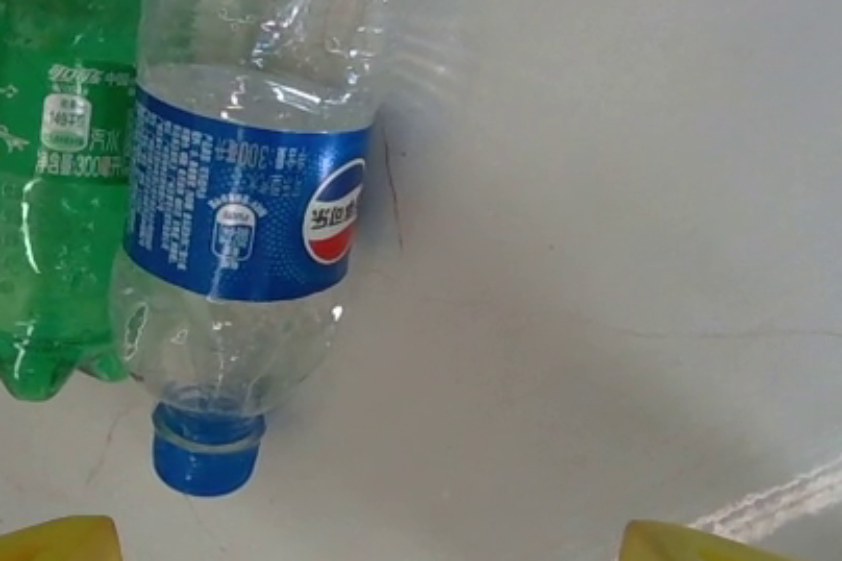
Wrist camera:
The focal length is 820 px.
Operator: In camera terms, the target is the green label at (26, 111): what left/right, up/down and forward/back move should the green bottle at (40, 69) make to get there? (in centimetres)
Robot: 0.4 centimetres left, 0.9 centimetres down and 0.2 centimetres forward
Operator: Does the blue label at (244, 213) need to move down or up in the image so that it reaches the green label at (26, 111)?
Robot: up
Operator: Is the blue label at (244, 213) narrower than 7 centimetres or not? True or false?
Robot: true
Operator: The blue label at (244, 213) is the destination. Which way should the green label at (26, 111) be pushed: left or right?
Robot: right
